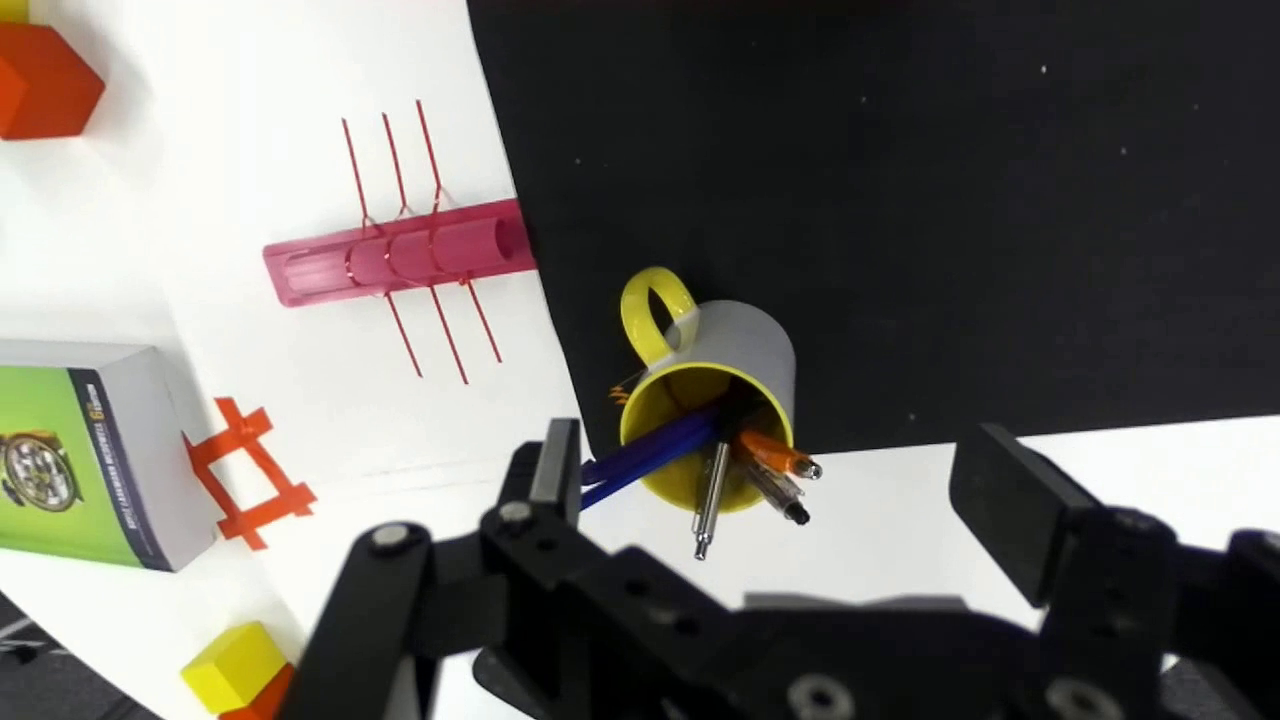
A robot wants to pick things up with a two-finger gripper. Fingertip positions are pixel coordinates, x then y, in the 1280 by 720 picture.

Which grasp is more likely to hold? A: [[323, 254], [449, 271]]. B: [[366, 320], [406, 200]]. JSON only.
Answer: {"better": "B", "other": "too_narrow"}

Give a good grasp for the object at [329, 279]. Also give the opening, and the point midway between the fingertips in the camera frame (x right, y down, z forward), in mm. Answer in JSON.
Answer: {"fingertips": [[375, 216], [401, 305]], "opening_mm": 58, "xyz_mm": [-153, -62, 436]}

